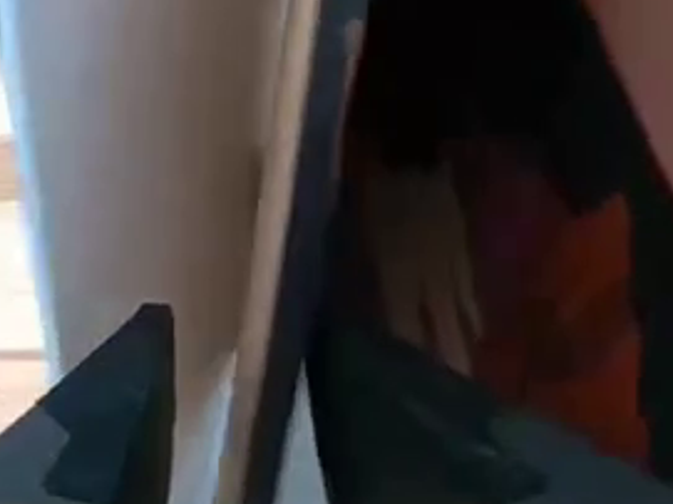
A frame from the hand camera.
- Give me the depth of the surface at (x=408, y=363).
Options: 0.126m | 0.180m | 0.089m | 0.062m
- 0.089m
- So how far is the surface at (x=122, y=363) from the surface at (x=68, y=425) in m?
- 0.014m
- What distance is there between the surface at (x=403, y=351) and the surface at (x=120, y=336)?
Options: 0.032m | 0.059m
- 0.032m
- Distance from camera: which is greater, the surface at (x=403, y=351) or the surface at (x=68, y=425)?
Options: the surface at (x=68, y=425) | the surface at (x=403, y=351)
- the surface at (x=403, y=351)
- Tell me the distance from the viewpoint to the surface at (x=112, y=363).
Options: 0.170m | 0.082m
- 0.082m
- Depth of the surface at (x=120, y=336) from the viewer?
Options: 0.055m | 0.033m | 0.090m
- 0.090m
